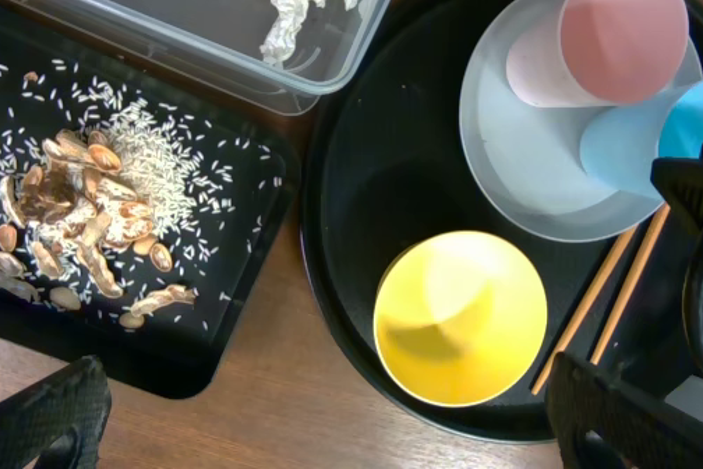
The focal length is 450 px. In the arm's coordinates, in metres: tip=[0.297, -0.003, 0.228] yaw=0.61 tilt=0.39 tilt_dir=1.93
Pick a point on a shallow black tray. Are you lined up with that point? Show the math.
Shallow black tray: at (161, 358)
Spot straight below the gripper: (298, 240)
Offset right in the image ≈ -0.098 m
Offset up in the image ≈ -0.086 m
Image right, in the arm's axes = (cos(yaw), sin(yaw)) = (cos(0.61), sin(0.61)) = (0.820, 0.573)
Image up, in the arm's axes = (-sin(yaw), cos(yaw)) = (-0.573, 0.820)
Move = offset right · image right + offset up · image up = -0.098 · (0.820, 0.573) + (-0.086) · (-0.573, 0.820) = (-0.031, -0.127) m
Target = tip + move = (0.297, -0.003) + (-0.031, -0.127) = (0.266, -0.130) m
Distance to move = √((-0.031)² + (-0.127)²) = 0.131 m
Lined up (within 0.02 m)? 0.131 ≥ 0.02, so no
